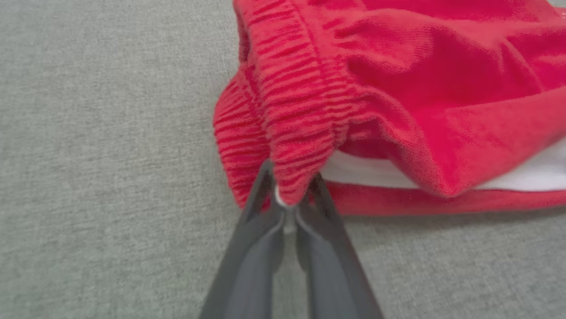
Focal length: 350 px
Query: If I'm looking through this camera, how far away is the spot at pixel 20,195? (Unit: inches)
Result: roughly 4.9 in
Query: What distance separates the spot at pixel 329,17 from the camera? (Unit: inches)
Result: roughly 3.4 in
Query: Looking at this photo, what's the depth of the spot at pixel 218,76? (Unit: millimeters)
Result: roughly 166 mm
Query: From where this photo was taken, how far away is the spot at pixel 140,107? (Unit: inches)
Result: roughly 6.0 in
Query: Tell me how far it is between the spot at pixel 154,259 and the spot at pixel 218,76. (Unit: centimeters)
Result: roughly 9.0 cm
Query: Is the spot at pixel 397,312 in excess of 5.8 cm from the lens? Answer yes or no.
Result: yes
